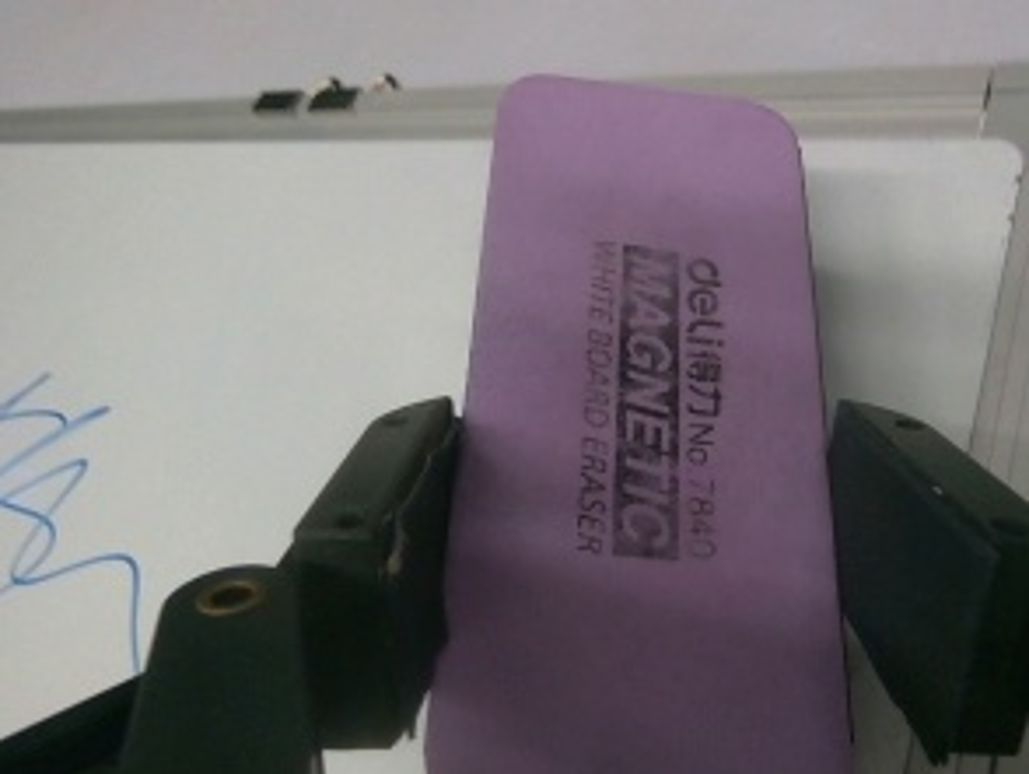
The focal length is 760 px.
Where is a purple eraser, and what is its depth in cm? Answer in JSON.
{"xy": [635, 712], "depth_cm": 8.3}
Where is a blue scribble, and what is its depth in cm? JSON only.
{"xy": [8, 481], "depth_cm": 22.1}
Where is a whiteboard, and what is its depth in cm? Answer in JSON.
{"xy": [138, 316], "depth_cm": 22.9}
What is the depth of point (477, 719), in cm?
8.3
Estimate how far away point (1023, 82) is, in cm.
14.6
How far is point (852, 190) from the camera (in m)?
0.15
